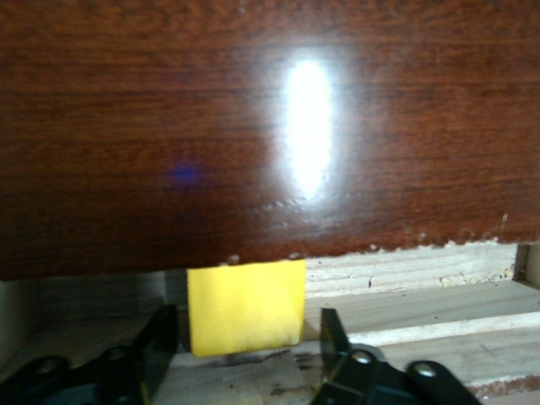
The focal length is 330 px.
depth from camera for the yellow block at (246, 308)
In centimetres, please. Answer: 14
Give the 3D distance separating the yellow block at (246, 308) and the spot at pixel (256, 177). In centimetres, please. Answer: 7
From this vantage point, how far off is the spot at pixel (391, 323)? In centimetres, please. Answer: 17
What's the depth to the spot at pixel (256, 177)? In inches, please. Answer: 4
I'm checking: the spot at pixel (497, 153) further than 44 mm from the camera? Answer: Yes.
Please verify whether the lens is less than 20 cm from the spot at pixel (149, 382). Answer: Yes.
